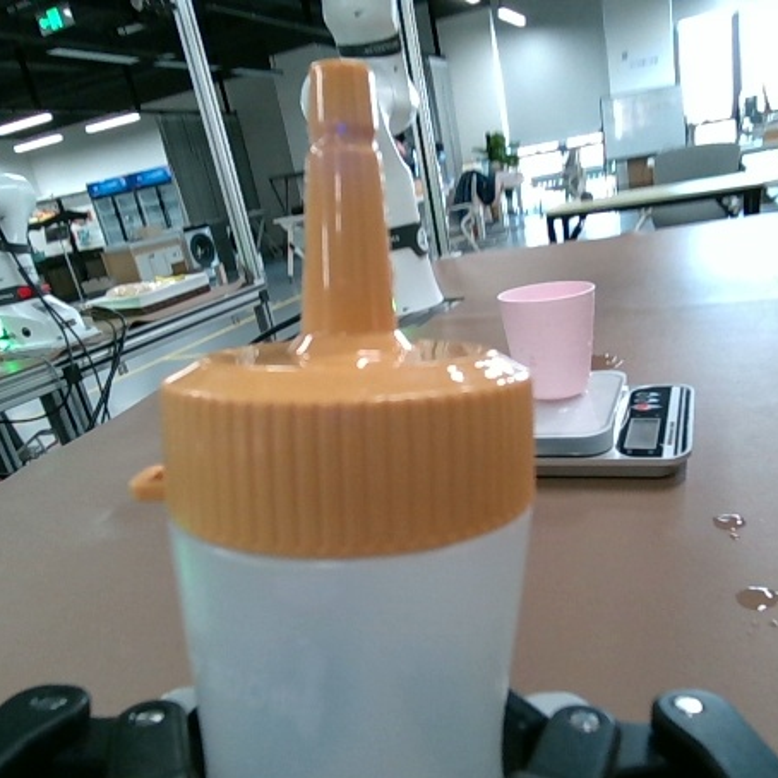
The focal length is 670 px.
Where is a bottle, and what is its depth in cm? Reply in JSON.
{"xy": [347, 480], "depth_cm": 7.4}
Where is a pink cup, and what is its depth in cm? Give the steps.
Position in the image: (549, 316)
Edges: (508, 340), (592, 340)
Size in pixels = 592 - 508 = 84 px
True size ≈ 6.5 cm
Depth = focal length · true size / size in pixels = 670 · 6.5 / 84 = 51.8 cm
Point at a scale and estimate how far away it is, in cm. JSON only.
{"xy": [617, 429], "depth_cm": 49.7}
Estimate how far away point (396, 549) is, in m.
0.08
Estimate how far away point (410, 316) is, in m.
1.08
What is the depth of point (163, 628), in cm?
39.3
